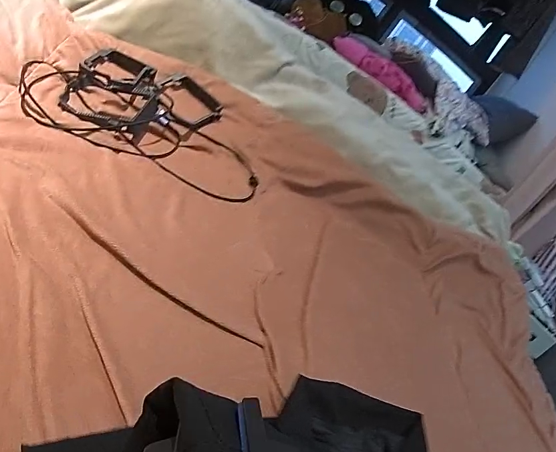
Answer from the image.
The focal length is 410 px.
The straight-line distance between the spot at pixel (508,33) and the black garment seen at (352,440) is 210.0cm.
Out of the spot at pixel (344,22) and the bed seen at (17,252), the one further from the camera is the spot at pixel (344,22).
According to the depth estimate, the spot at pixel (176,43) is 82.1cm from the camera.
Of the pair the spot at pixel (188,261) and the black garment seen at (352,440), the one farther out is the spot at pixel (188,261).
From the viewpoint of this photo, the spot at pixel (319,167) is 74.0cm away.
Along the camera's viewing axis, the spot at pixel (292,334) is 42.5cm out.
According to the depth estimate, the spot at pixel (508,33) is 166.7cm from the camera.
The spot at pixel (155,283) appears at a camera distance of 36.1cm.
